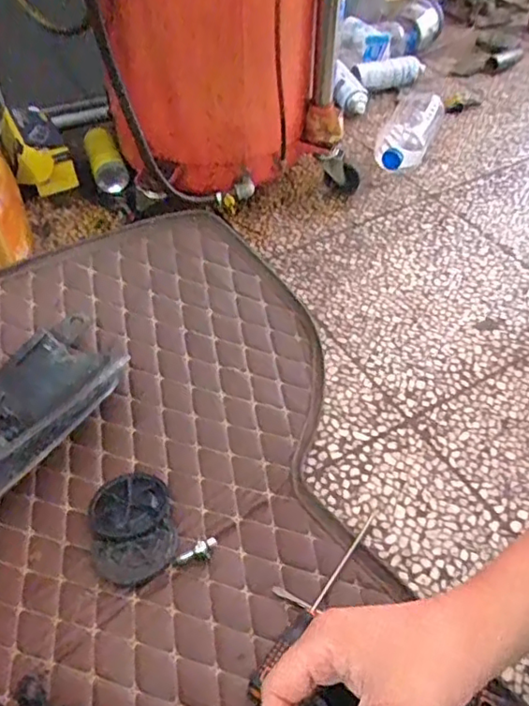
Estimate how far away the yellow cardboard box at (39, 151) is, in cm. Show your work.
Opposite edges: (20, 109), (54, 195)
Real size ≈ 17.6 cm
Size in the image = √((54 − 20)² + (195 − 109)²) = 92 px
Focal length ≈ 590 px
Distance = focal length × real size / size in the image = 590 × 17.6 / 92 = 112.9 cm
